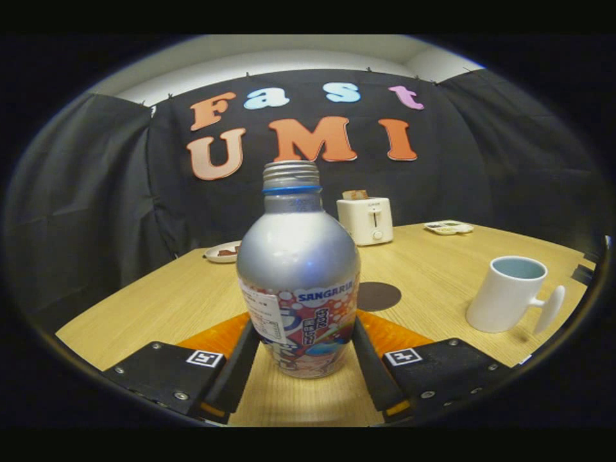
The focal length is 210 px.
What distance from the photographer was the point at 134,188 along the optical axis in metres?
0.706

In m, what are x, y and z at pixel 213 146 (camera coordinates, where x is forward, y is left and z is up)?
(0.748, 0.384, 0.408)

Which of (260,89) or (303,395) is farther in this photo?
(260,89)

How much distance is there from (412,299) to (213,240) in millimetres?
787

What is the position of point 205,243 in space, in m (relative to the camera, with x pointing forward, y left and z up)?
(0.818, 0.433, -0.058)

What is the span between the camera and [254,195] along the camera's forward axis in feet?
2.546

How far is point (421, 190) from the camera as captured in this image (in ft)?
2.433

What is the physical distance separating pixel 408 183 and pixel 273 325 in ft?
2.659

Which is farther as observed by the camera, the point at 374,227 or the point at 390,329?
the point at 374,227

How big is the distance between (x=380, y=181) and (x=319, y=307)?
0.752 m

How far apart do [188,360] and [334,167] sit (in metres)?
0.774

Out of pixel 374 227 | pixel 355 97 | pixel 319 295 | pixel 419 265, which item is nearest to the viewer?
pixel 319 295

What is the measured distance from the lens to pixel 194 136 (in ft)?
2.440

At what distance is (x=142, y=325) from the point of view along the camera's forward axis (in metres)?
0.197

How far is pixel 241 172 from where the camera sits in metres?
0.764

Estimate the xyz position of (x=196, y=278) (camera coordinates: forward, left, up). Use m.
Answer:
(0.396, 0.238, -0.116)

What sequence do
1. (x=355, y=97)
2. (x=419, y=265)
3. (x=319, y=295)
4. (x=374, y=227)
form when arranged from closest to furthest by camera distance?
(x=319, y=295) < (x=419, y=265) < (x=374, y=227) < (x=355, y=97)

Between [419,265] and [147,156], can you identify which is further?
[147,156]

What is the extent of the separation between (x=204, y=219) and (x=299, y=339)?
0.836 metres

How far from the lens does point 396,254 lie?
408 millimetres

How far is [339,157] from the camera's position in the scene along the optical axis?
0.738 metres

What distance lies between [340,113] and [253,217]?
23.32 inches

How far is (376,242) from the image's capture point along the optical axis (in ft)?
1.644
